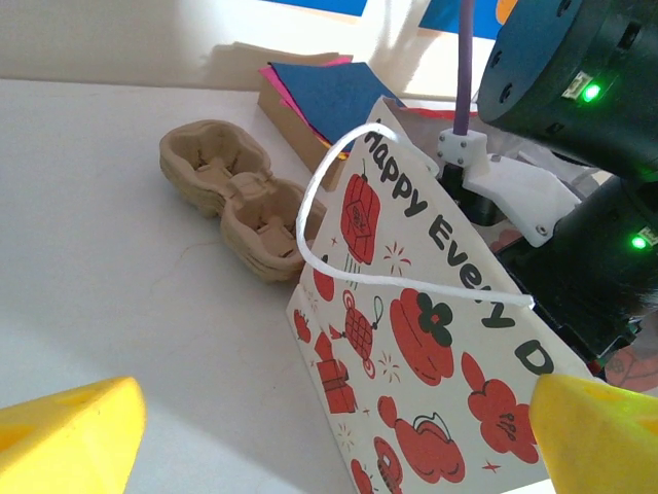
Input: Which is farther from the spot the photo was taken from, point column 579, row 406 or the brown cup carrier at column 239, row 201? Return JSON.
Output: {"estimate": "brown cup carrier at column 239, row 201"}
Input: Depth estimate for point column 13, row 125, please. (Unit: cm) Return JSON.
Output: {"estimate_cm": 46.1}
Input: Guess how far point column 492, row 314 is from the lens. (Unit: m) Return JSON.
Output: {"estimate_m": 0.179}
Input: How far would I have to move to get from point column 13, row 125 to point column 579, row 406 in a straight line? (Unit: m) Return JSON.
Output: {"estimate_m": 0.588}
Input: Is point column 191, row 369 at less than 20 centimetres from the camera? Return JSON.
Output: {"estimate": false}
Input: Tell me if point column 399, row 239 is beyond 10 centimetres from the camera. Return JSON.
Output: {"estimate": true}
